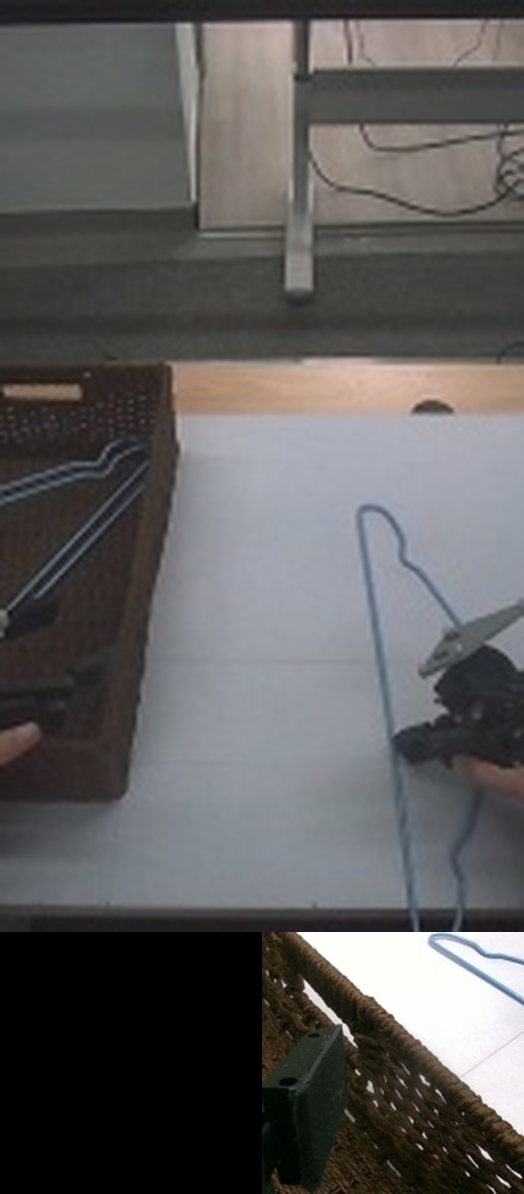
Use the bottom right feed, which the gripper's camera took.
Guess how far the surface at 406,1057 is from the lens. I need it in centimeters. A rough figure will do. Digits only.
16

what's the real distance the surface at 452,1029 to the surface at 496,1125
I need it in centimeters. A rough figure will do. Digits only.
20

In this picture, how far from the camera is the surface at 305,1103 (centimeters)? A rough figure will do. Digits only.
8

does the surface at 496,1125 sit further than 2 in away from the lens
yep

